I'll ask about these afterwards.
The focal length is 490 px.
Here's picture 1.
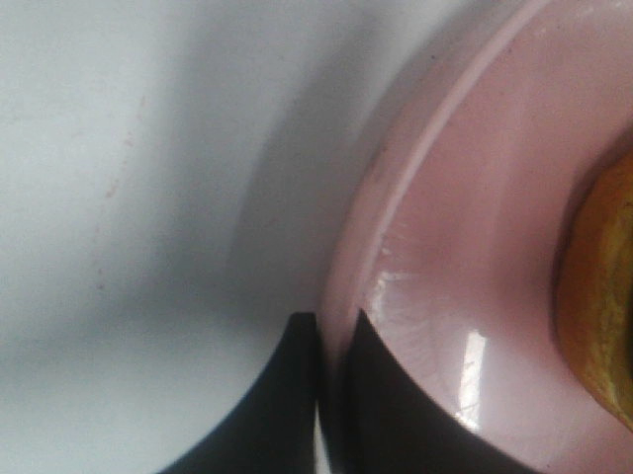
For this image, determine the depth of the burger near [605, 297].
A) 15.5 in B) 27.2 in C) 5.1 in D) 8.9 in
C)
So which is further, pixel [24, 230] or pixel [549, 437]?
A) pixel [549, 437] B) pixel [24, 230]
A)
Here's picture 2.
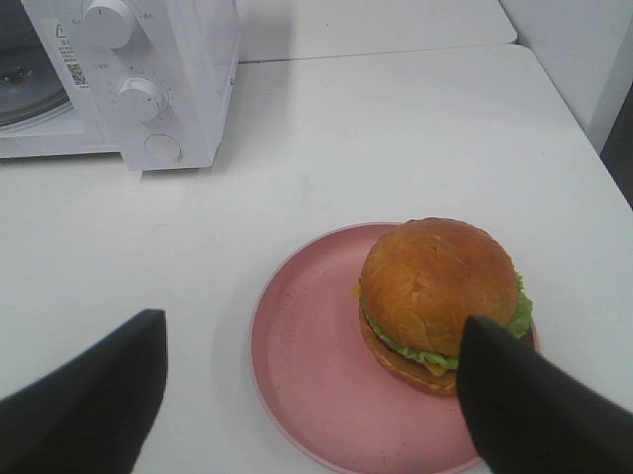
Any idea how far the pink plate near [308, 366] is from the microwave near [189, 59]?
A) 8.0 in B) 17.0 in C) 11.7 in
C)
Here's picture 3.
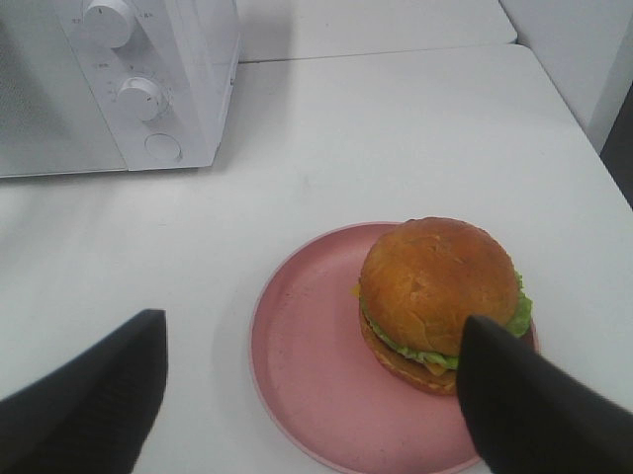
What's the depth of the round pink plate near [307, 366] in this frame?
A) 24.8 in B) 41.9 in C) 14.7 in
C)
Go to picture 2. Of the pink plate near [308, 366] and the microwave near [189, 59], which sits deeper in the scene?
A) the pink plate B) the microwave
B)
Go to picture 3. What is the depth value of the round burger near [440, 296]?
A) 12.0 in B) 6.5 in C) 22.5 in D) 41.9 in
A)
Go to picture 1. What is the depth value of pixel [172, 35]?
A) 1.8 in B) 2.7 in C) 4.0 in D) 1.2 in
C)
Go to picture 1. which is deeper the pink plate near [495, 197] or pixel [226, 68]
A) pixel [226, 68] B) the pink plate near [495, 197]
B)
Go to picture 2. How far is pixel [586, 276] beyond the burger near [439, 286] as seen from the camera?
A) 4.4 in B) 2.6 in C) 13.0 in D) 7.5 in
A)
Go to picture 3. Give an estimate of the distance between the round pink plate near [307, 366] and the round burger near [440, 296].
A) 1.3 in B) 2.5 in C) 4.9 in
C)
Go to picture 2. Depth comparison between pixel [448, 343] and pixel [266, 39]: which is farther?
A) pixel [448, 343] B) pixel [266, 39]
B)
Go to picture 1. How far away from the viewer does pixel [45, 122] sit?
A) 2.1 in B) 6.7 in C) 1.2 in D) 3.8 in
D)
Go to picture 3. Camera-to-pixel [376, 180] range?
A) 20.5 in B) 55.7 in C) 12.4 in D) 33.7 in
A)
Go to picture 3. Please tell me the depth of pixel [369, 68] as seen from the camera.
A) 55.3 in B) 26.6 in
B)
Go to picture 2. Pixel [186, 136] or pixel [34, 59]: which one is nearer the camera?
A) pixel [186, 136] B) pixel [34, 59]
A)
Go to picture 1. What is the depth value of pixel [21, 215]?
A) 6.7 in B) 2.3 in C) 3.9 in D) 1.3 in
C)
